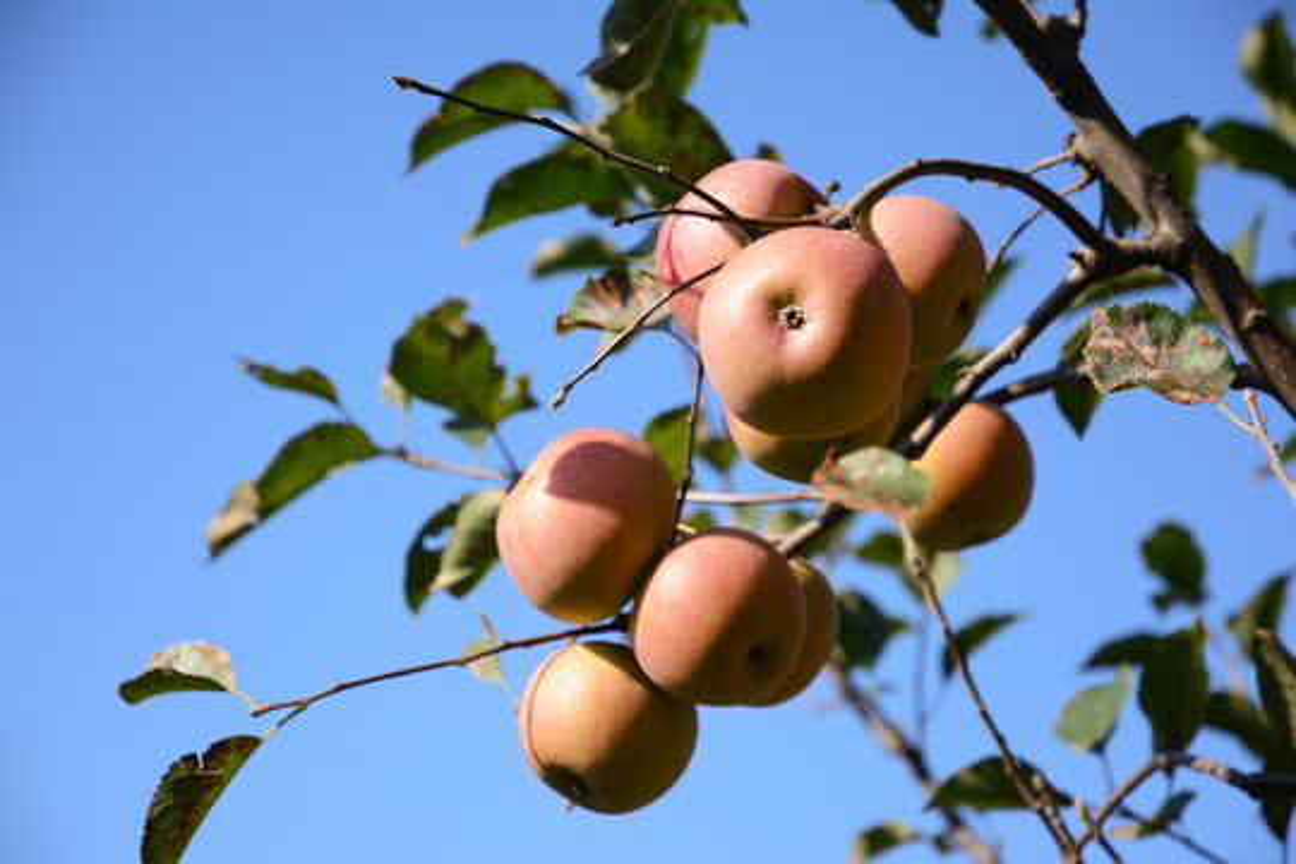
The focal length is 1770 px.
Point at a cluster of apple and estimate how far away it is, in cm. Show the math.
Location: (786, 414)
Edges: (550, 783), (925, 198)
Size in the image = √((925 − 550)² + (783 − 198)²) = 695 px
Actual size ≈ 22.6 cm
Distance from the camera = focal length × actual size ÷ size in the image = 1770 × 22.6 ÷ 695 = 57.6 cm
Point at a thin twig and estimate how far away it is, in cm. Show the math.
Location: (447, 663)
Edges: (250, 711), (625, 620)
Size in the image = √((625 − 250)² + (711 − 620)²) = 386 px
Actual size ≈ 13.1 cm
Distance from the camera = focal length × actual size ÷ size in the image = 1770 × 13.1 ÷ 386 = 60.1 cm
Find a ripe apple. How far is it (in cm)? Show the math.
Location: (807, 334)
Edges: (757, 428), (855, 236)
Size in the image = √((855 − 757)² + (428 − 236)²) = 216 px
Actual size ≈ 6.4 cm
Distance from the camera = focal length × actual size ÷ size in the image = 1770 × 6.4 ÷ 216 = 52.4 cm
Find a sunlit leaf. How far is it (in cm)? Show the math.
Location: (493, 94)
Edges: (411, 145), (546, 78)
Size in the image = √((546 − 411)² + (145 − 78)²) = 151 px
Actual size ≈ 6.4 cm
Distance from the camera = focal length × actual size ÷ size in the image = 1770 × 6.4 ÷ 151 = 75.0 cm
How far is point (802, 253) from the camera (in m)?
0.523
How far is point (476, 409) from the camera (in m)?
0.799
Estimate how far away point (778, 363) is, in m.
0.525
